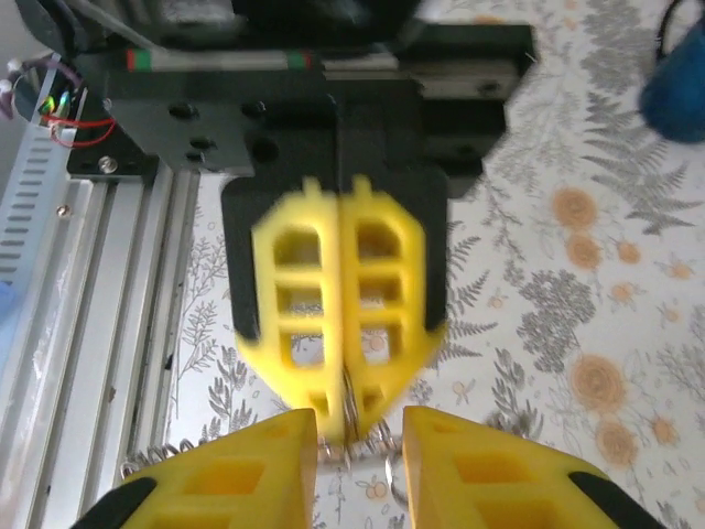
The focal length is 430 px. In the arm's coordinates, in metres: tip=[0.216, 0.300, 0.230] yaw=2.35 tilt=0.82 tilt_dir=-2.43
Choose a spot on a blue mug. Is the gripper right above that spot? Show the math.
Blue mug: at (672, 99)
Where the gripper would land: (357, 429)
Offset right in the image ≈ 0.295 m
Offset up in the image ≈ 0.269 m
Image right, in the arm's axes = (cos(yaw), sin(yaw)) = (cos(2.35), sin(2.35)) = (-0.703, 0.711)
Image up, in the arm's axes = (-sin(yaw), cos(yaw)) = (-0.711, -0.703)
Move = offset right * image right + offset up * image up = 0.295 * (-0.703, 0.711) + 0.269 * (-0.711, -0.703) = (-0.399, 0.021) m
Target = tip + move = (0.216, 0.300) + (-0.399, 0.021) = (-0.183, 0.321) m
Distance to move = sqrt((-0.399)^2 + 0.021^2) = 0.400 m
Lined up (within 0.02 m)? 0.400 >= 0.02, so no
